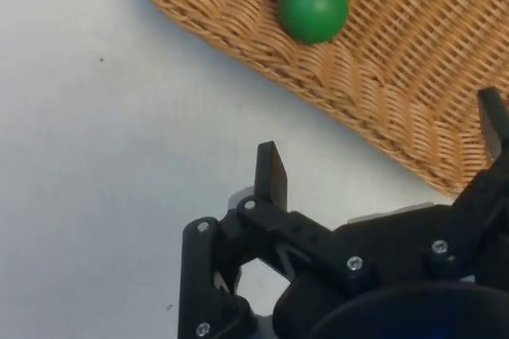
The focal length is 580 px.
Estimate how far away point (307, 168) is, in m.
0.453
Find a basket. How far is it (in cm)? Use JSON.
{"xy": [418, 94], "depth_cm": 41.7}
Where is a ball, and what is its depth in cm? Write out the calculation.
Location: (313, 7)
Endpoints: (277, 8), (348, 8)
Size in pixels = 348 − 277 = 71 px
Real size ≈ 4.4 cm
Depth = focal length × real size ÷ size in pixels = 580 × 4.4 ÷ 71 = 35.9 cm
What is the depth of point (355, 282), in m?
0.136
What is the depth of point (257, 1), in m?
0.372
